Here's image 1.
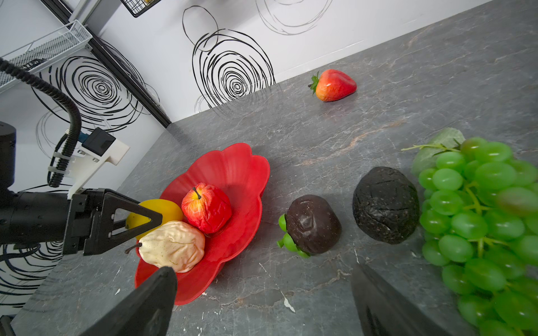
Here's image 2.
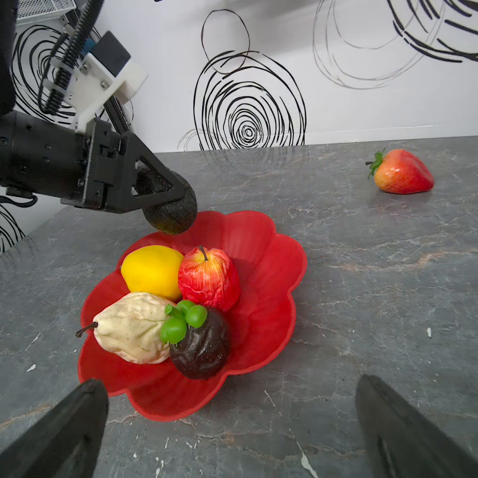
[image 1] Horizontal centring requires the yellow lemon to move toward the right.
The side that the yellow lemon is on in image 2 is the left.
